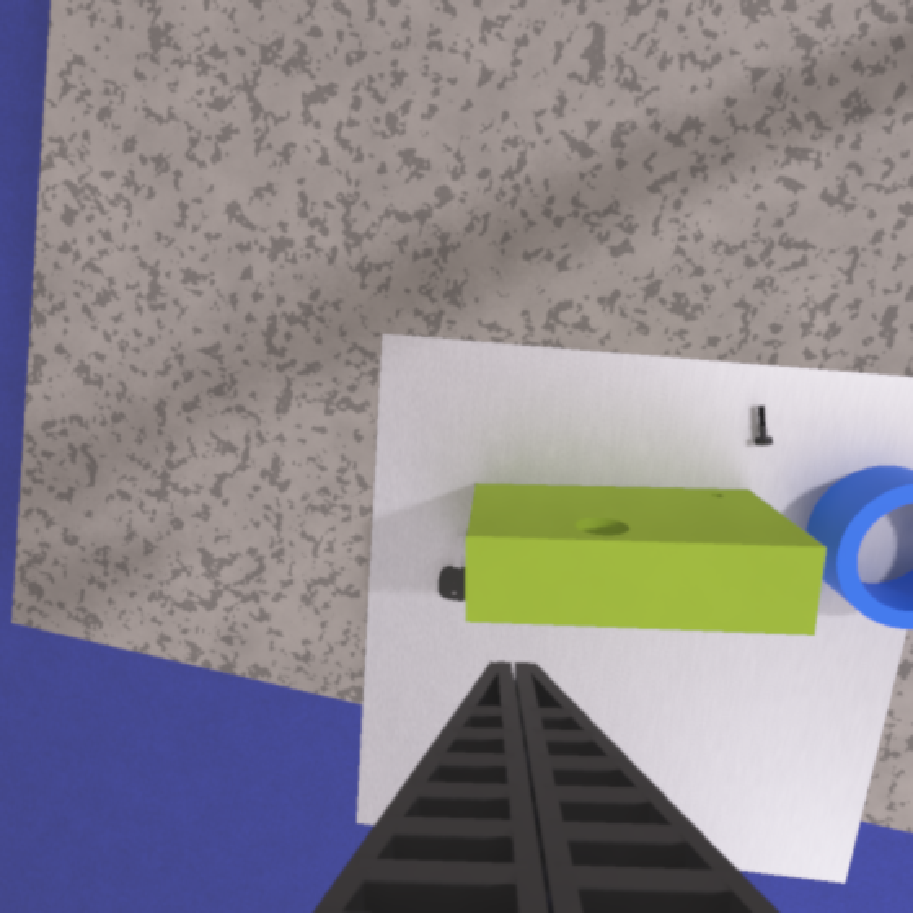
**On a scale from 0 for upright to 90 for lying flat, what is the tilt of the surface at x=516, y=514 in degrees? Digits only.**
0

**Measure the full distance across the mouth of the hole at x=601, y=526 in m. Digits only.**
0.03

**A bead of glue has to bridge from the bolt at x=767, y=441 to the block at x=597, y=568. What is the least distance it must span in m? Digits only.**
0.03

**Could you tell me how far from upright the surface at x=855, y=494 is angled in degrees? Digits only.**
0

